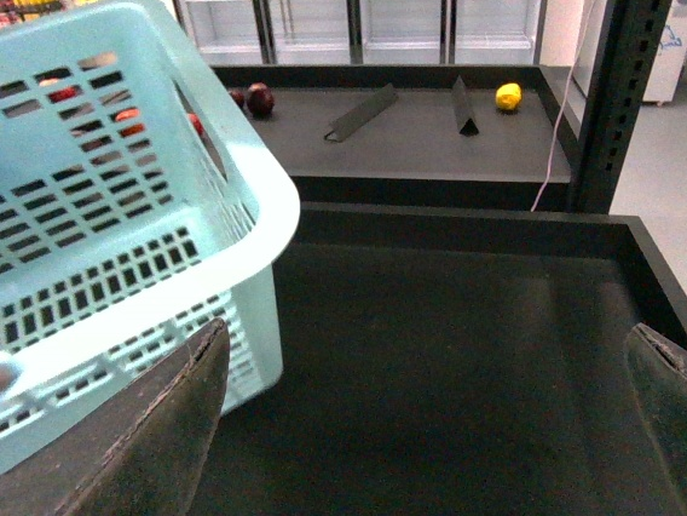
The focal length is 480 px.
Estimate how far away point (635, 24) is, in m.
0.617
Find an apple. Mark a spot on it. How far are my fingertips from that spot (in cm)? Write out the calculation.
Where the fingertips would meet: pixel (425, 339), depth ≈ 10.0 cm
Apple: pixel (259, 95), depth ≈ 134.9 cm
Ahead = object depth − fingertip depth = 134.9 − 10.0 = 124.9 cm
Right of the fingertips ≈ -36.7 cm
Down from the fingertips ≈ -40.4 cm
Distance = √(ahead² + right² + down²) = √(124.9² + (-36.7)² + (-40.4)²) = 136.3 cm
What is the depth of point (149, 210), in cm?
43.9
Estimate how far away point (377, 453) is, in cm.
51.0
